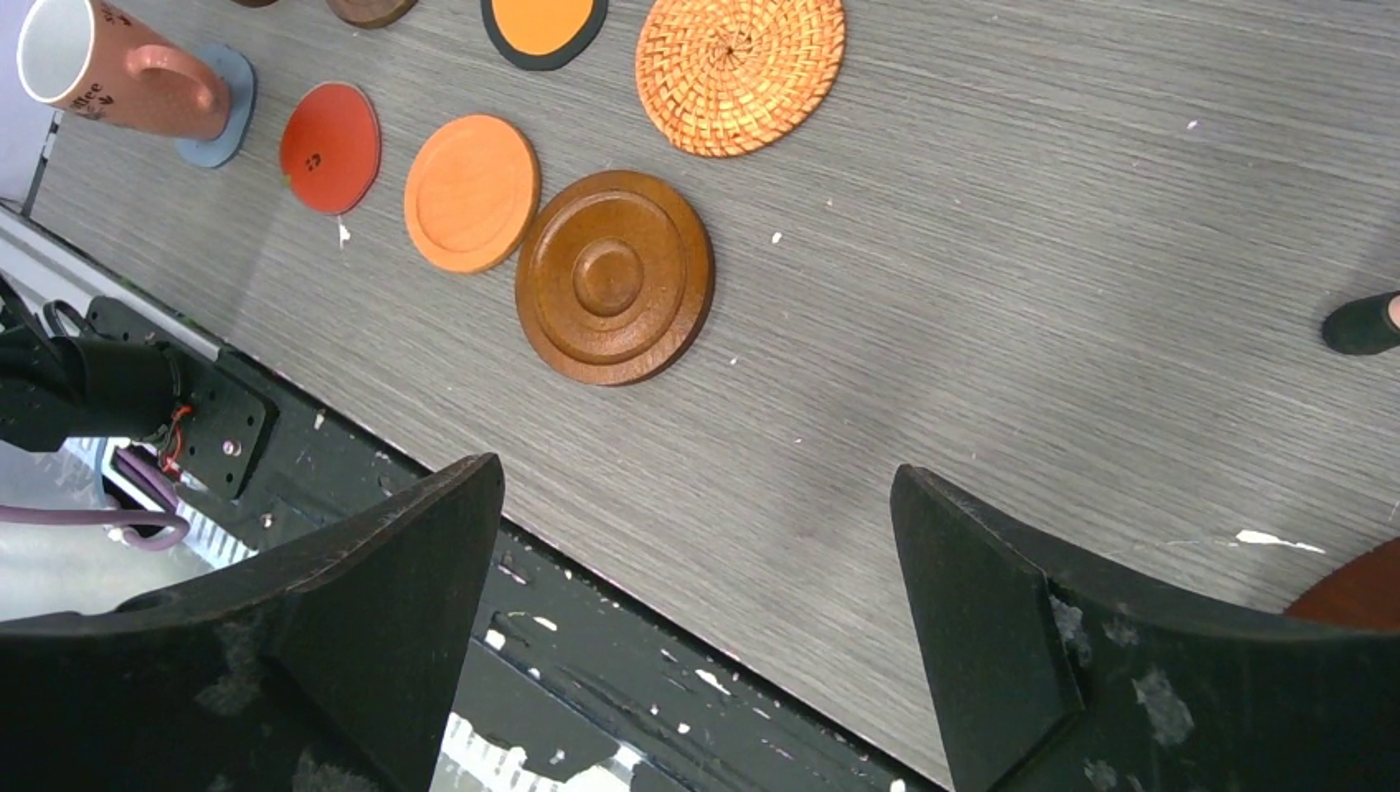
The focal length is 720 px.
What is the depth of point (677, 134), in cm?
35.6
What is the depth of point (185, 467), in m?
0.463
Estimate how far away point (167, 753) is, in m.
0.060
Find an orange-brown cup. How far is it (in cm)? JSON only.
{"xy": [104, 70], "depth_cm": 39.9}
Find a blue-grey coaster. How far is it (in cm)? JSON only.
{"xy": [207, 152], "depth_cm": 48.4}
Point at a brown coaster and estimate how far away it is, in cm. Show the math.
Location: (614, 273)
Edge pixels: (615, 172), (615, 383)
Span in the image = 383 - 172 = 211 px
Real span ≈ 10.7 cm
Depth = focal length × real span / span in the image = 720 × 10.7 / 211 = 36.5 cm
